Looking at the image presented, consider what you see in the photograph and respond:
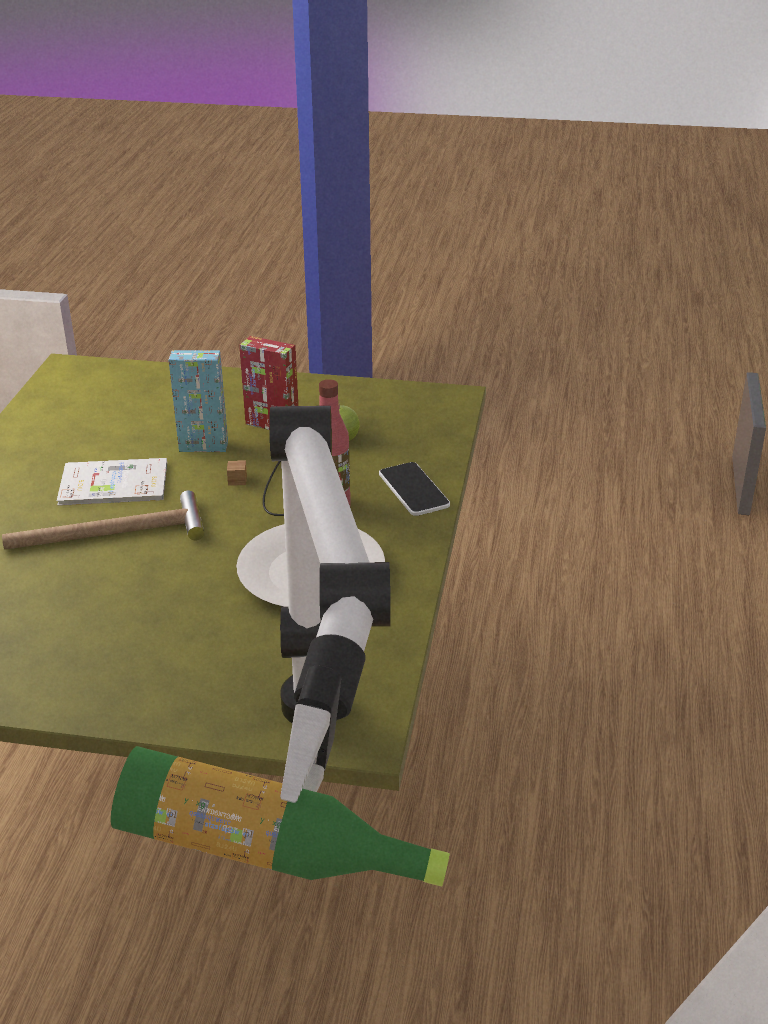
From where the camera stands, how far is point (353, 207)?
342.4cm

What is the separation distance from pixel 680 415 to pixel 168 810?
2916mm

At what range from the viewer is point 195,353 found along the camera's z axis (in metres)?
2.201

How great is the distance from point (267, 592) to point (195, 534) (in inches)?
7.93

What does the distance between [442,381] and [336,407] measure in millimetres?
1971

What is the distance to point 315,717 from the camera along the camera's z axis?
3.781 ft

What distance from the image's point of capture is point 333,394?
2008 millimetres

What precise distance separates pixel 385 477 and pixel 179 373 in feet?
1.308

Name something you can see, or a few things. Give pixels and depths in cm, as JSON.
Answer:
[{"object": "book", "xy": [113, 481], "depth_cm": 218.9}, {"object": "bottle", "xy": [257, 822], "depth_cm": 111.8}]

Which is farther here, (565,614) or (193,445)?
(565,614)

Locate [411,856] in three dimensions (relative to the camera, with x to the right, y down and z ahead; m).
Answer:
(0.024, 0.307, 1.132)

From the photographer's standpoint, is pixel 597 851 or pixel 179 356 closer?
pixel 179 356

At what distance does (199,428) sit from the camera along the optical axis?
2.258 metres

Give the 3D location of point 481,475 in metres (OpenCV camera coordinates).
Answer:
(0.269, -0.101, 3.513)

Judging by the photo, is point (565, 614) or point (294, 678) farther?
point (565, 614)

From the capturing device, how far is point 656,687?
279.3 centimetres

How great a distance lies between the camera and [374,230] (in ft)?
16.393

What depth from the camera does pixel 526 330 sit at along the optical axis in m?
4.256
